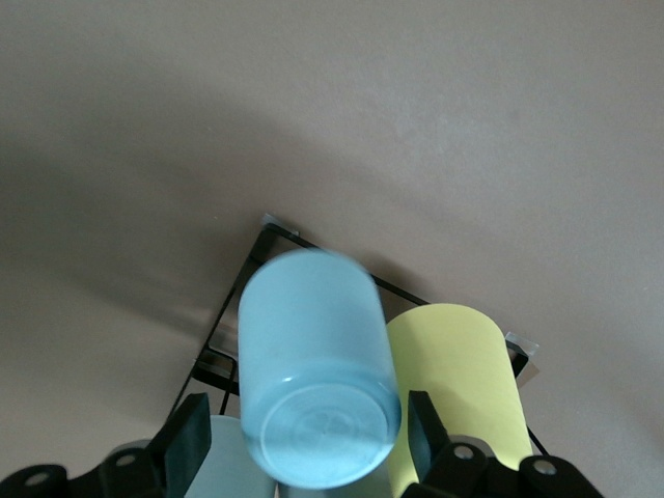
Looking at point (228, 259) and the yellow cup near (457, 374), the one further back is point (228, 259).
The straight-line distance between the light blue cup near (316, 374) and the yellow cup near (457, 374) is 0.068 m.
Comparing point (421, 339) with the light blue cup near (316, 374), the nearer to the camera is the light blue cup near (316, 374).
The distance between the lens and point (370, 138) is 0.266 m.
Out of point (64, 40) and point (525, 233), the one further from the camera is point (525, 233).
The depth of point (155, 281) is 0.287 m.
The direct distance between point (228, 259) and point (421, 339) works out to 0.153 m.
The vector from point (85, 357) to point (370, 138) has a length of 0.265 m.
